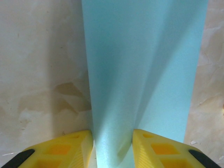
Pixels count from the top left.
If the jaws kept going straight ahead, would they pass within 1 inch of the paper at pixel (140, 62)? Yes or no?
no
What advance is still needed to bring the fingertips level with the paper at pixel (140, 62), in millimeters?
16 millimeters
